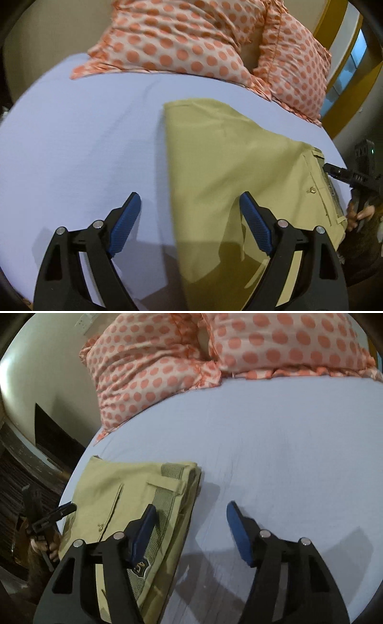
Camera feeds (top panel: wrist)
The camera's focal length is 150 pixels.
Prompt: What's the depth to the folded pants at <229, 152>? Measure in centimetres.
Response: 14.3 cm

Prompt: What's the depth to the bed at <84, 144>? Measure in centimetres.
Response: 12.9 cm

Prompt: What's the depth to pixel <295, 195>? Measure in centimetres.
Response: 14.8 cm

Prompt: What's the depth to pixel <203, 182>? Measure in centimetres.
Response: 12.1 cm

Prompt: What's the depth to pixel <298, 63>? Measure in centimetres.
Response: 31.2 cm

